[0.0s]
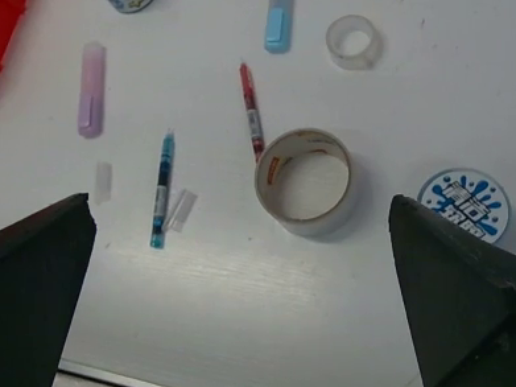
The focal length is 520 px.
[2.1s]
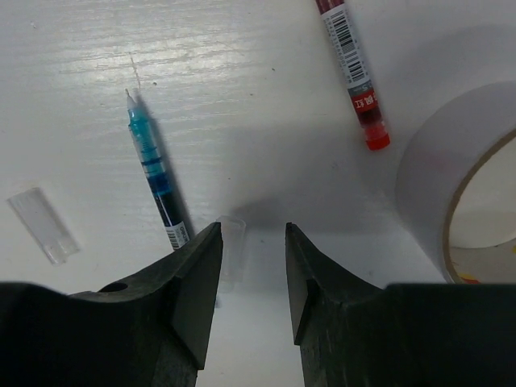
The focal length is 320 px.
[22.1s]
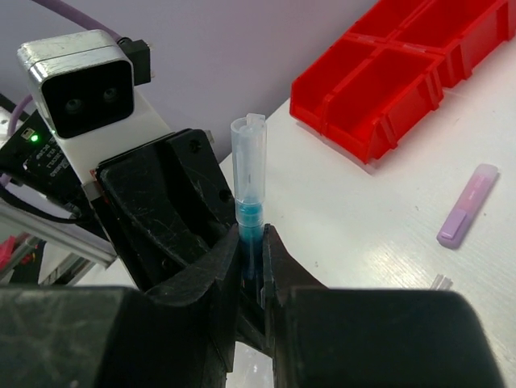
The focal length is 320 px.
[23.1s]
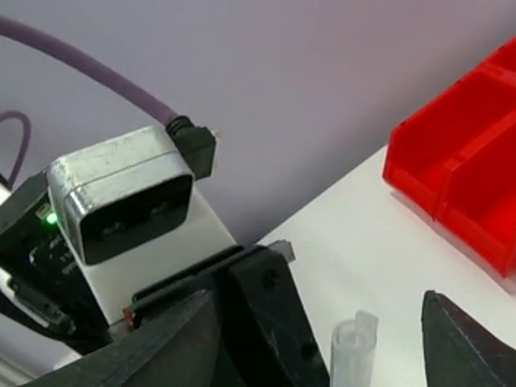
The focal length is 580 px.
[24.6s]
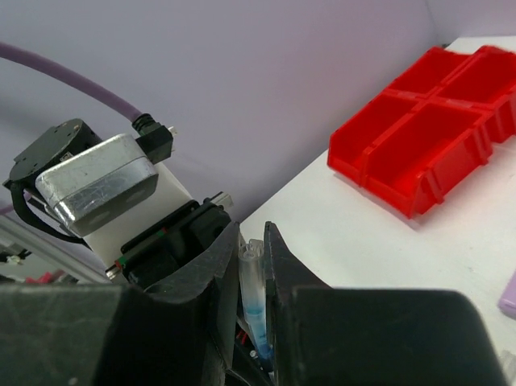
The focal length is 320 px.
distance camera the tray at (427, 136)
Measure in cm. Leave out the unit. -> 53.6
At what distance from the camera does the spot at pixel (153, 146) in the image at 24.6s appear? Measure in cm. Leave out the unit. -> 14.3
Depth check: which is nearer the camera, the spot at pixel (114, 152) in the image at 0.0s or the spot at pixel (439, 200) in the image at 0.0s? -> spot at pixel (439, 200) in the image at 0.0s
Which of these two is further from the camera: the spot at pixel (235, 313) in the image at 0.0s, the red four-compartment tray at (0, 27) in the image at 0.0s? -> red four-compartment tray at (0, 27) in the image at 0.0s
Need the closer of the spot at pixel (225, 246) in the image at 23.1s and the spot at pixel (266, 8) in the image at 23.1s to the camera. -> spot at pixel (225, 246) in the image at 23.1s
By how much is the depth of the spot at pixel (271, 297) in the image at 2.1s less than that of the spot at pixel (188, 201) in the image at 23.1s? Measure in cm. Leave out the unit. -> 4.3
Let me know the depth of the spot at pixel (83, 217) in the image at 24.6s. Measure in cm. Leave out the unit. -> 12.5
